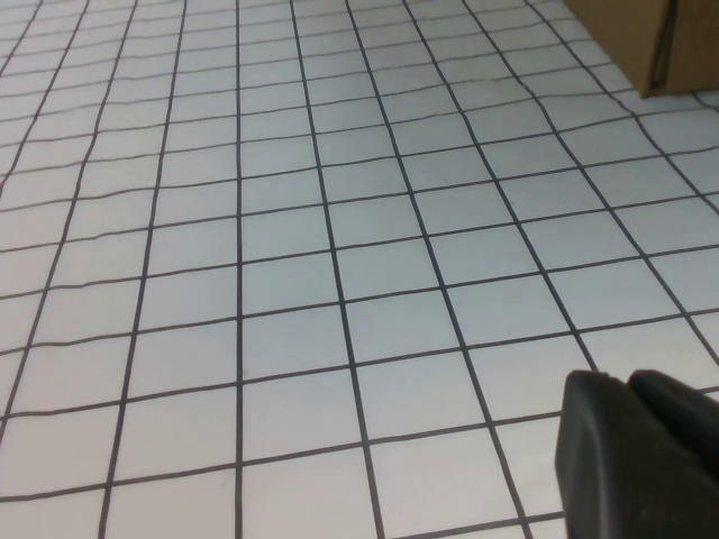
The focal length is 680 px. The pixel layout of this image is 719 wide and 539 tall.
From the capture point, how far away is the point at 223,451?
265 millimetres

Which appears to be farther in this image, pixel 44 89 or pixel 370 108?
pixel 44 89

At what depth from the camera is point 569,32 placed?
0.516 meters

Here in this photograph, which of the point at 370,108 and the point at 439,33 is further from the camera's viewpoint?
the point at 439,33

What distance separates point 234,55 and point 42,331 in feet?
0.988

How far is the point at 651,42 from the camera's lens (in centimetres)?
41.2

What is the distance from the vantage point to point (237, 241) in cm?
36.1

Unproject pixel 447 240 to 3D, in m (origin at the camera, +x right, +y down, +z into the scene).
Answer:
(0.043, -0.018, 0.345)

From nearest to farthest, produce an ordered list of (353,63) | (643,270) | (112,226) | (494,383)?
(494,383) < (643,270) < (112,226) < (353,63)

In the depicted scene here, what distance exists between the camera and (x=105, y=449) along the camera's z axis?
10.67 inches

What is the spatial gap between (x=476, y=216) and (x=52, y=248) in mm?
229

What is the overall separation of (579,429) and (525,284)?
0.216 meters

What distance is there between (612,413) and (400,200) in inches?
11.20

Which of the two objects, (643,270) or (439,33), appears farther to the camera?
(439,33)

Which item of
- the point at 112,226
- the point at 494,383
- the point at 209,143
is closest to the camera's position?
the point at 494,383

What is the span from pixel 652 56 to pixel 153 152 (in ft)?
1.028

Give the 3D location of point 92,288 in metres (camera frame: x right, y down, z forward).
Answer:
(-0.135, 0.006, 0.345)

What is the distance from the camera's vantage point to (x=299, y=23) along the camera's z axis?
1.912ft

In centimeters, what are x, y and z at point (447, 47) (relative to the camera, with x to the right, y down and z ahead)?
(6.4, -17.2, 51.8)

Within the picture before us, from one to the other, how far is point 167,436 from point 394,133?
0.789ft

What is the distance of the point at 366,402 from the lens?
0.275 m

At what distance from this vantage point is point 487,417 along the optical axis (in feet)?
0.870

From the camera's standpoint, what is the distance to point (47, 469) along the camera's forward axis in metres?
0.267
